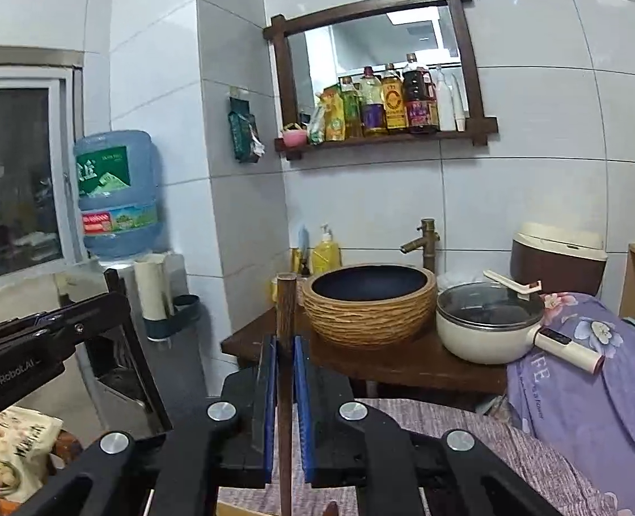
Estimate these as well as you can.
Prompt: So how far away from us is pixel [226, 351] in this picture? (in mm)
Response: around 979 millimetres

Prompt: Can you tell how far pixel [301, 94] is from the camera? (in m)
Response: around 1.195 metres

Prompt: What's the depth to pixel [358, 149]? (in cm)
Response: around 115.0 centimetres

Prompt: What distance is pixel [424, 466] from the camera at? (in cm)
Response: around 6.6 centimetres

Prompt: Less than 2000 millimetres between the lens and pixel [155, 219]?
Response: yes

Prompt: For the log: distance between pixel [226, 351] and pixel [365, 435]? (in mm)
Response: around 976 millimetres

